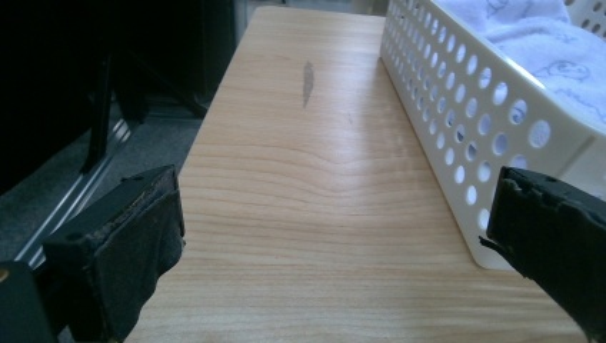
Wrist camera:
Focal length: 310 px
Quick check: how far is the spot at pixel column 243, row 296 from the spot at pixel column 370, row 46 (centimetres)? Approximately 32.4 cm
State how much farther from the camera the spot at pixel column 370, row 46 is than the spot at pixel column 243, row 296. Use centimetres. Approximately 23.7 cm
How far is it from the spot at pixel column 446, row 230 over to the spot at pixel column 540, row 259 (centimetres)? Approximately 8.7 cm
The spot at pixel column 445, row 30 and the spot at pixel column 540, row 259: which of them is farther from the lens? The spot at pixel column 445, row 30
camera to the spot at pixel column 399, row 95 distance pls
Use centimetres. Approximately 26.1 cm
Of the two, the spot at pixel column 500, row 205 and the spot at pixel column 446, row 230, which is closest to the camera? The spot at pixel column 500, row 205
If I drew a straight line from the spot at pixel column 500, row 205 to the spot at pixel column 399, row 95, how long would it be (centimetres)? Approximately 19.5 cm
